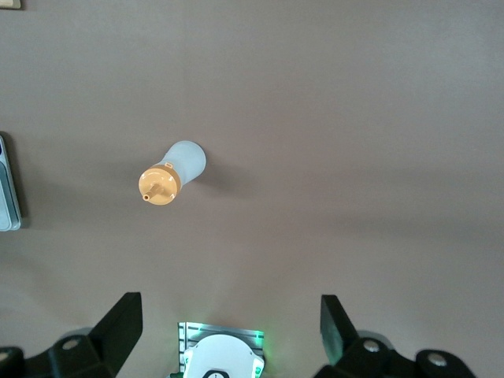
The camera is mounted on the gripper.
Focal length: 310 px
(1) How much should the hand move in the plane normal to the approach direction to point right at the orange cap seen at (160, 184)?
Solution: The gripper should go 11.1 centimeters to the left and 3.9 centimeters up.
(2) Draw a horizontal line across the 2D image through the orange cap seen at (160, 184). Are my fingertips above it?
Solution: No.
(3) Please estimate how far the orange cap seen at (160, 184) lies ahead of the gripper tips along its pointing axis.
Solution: Something like 24.7 centimeters.
